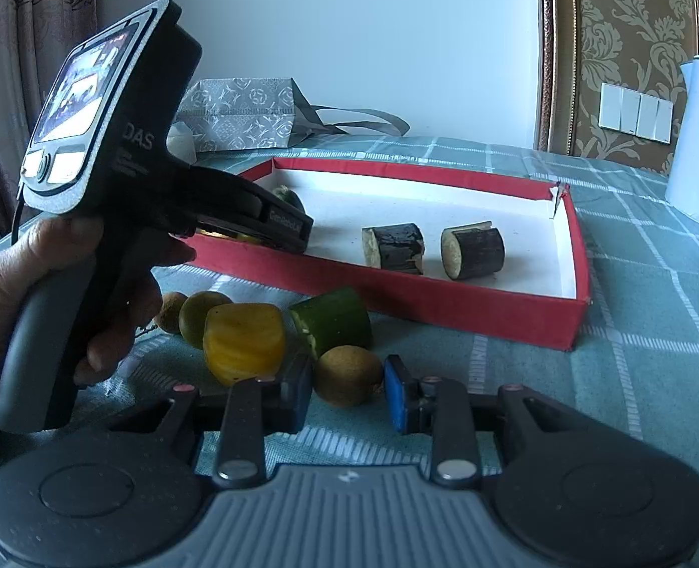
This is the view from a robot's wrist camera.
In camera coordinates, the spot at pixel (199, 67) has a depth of 821 mm.
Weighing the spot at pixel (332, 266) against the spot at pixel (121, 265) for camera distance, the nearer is the spot at pixel (121, 265).
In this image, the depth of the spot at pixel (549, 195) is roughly 308 mm.
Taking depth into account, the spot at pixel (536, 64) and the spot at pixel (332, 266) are 687 mm apart.
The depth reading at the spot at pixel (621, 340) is 184 mm.
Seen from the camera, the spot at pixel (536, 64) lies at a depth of 587 mm.
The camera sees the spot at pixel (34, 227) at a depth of 103 mm.
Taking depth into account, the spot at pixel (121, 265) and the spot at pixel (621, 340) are 272 mm apart.
